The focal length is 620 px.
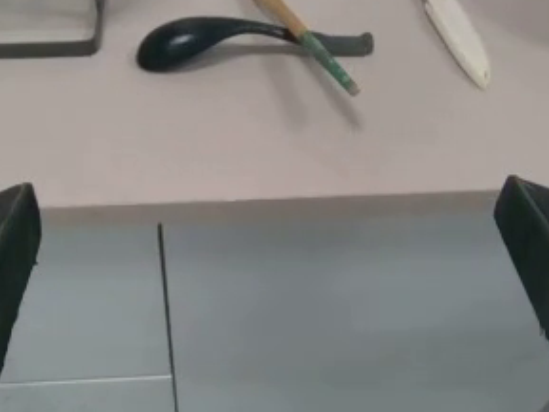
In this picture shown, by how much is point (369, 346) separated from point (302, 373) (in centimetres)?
6.6

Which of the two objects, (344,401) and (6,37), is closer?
(6,37)

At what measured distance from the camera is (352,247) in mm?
400

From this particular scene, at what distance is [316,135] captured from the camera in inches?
14.77

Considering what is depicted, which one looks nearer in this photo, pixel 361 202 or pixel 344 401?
pixel 361 202

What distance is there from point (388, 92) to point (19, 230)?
0.33m

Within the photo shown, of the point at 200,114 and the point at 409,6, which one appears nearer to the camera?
the point at 200,114

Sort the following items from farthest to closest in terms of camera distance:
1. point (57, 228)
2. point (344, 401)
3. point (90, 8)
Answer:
point (344, 401) → point (90, 8) → point (57, 228)

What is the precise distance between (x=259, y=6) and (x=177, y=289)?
0.22 meters

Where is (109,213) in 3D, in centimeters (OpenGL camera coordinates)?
(-8.9, -0.4, -32.7)

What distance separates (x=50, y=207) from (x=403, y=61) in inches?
10.29

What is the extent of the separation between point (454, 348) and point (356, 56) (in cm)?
26.6

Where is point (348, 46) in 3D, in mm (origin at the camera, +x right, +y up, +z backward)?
(50, 109, -435)

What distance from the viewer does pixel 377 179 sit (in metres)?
0.35

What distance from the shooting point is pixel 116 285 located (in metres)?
0.40

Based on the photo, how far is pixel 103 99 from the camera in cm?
37.9

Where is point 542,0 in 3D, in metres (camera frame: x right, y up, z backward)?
(0.217, 0.167, -0.529)

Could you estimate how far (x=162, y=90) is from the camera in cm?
39.0

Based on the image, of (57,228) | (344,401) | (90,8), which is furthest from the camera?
(344,401)

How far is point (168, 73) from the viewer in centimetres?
40.3

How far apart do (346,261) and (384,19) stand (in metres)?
0.19

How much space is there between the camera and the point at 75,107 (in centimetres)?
37.3

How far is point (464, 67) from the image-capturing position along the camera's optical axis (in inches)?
17.31
